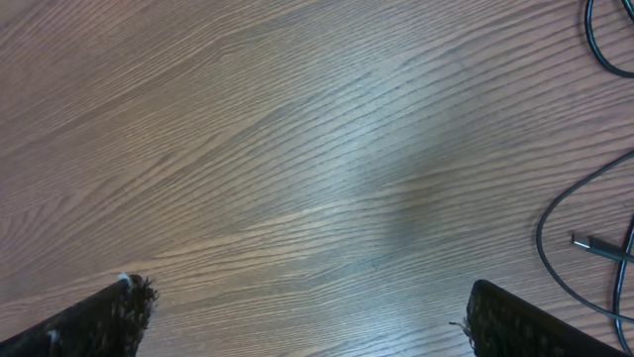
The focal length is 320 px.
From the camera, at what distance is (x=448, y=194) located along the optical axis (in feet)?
1.088

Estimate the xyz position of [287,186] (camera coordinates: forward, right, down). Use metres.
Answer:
(0.373, -0.030, 0.012)

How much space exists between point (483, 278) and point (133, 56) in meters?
0.487

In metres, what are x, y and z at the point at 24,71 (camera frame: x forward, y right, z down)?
(0.450, -0.409, -0.148)

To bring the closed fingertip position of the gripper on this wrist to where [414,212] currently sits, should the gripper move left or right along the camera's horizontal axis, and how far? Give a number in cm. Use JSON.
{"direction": "right", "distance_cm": 10.7}

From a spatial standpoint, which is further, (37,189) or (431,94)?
(37,189)

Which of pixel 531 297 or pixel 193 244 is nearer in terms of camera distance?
pixel 531 297

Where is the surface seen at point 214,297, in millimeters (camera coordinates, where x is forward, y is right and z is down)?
(413, -129, 155)

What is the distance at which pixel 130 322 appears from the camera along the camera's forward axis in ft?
0.281

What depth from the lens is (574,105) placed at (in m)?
0.297

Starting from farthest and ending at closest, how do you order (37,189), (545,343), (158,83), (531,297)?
1. (37,189)
2. (158,83)
3. (531,297)
4. (545,343)

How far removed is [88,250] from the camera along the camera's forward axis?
455mm

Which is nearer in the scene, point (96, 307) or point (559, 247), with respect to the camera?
point (96, 307)

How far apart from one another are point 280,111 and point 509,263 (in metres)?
0.290

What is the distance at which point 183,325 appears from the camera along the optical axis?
42.9 centimetres

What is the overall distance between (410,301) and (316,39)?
0.305 m

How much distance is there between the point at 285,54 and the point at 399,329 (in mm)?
334

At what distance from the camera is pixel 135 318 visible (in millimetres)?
88

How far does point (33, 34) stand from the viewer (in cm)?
43.9

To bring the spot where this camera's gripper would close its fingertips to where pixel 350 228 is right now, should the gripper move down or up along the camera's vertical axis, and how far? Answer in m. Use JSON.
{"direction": "down", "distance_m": 0.023}

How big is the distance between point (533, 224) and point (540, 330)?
0.302 meters

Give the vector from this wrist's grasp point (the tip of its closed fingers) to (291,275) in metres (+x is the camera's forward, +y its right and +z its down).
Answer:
(0.289, -0.027, 0.082)

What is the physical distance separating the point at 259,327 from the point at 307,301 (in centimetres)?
7.6

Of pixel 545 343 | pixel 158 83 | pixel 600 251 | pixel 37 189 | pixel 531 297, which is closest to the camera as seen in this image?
pixel 545 343

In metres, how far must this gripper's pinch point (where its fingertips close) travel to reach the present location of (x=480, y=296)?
0.047

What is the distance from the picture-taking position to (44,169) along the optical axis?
460 mm

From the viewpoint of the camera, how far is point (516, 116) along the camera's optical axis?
1.014 feet
